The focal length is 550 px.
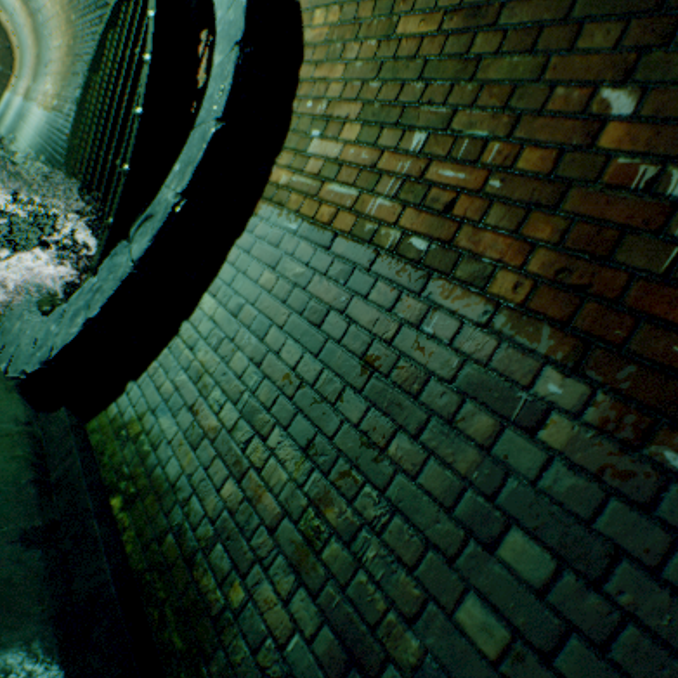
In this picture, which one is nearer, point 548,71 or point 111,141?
point 548,71

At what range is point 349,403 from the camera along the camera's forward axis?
1.82m

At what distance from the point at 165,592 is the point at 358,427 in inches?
42.3

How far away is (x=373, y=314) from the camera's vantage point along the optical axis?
191cm

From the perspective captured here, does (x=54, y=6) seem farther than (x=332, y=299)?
Yes

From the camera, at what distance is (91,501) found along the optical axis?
8.86ft

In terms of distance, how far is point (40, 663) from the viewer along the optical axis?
2.04 metres

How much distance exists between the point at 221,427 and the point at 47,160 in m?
8.36

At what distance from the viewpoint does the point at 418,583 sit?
1.35 meters

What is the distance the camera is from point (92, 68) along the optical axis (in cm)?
501

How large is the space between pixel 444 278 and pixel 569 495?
0.80 meters

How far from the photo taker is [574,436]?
47.5 inches

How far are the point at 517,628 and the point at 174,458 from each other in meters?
1.78

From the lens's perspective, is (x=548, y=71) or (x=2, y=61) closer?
(x=548, y=71)

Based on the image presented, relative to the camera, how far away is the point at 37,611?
2260 millimetres

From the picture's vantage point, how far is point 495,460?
133 centimetres

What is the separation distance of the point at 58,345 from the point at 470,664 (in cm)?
303

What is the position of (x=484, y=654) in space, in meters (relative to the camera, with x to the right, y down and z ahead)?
(0.32, 0.70, 1.15)

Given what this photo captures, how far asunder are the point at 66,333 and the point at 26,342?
794 millimetres

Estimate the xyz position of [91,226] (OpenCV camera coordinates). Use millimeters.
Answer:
(-1765, -792, 4281)

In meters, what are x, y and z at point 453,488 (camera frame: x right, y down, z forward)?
(0.30, 0.39, 1.39)

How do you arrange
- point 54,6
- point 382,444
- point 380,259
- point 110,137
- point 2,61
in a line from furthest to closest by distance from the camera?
point 2,61 → point 54,6 → point 110,137 → point 380,259 → point 382,444

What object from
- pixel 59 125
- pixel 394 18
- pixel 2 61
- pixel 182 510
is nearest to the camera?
pixel 182 510
